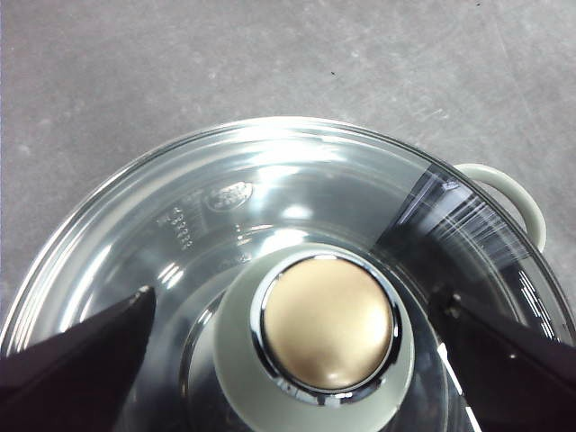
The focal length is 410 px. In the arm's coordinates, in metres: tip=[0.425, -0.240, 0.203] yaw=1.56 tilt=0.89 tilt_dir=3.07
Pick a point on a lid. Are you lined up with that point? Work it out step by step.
Lid: pixel (230, 195)
Where the gripper would land, going straight down: (294, 299)
Offset right in the image ≈ -0.030 m
Offset up in the image ≈ 0.078 m
Image right, in the arm's axes = (cos(yaw), sin(yaw)) = (cos(1.56), sin(1.56)) = (0.011, 1.000)
Image up, in the arm's axes = (-sin(yaw), cos(yaw)) = (-1.000, 0.011)
Move = offset right * image right + offset up * image up = -0.030 * (0.011, 1.000) + 0.078 * (-1.000, 0.011) = (-0.078, -0.029) m
Target = tip + move = (0.425, -0.240) + (-0.078, -0.029) = (0.347, -0.269) m
Length of the move = sqrt((-0.078)^2 + (-0.029)^2) = 0.083 m
Lined up (within 0.02 m)? 0.083 >= 0.02, so no
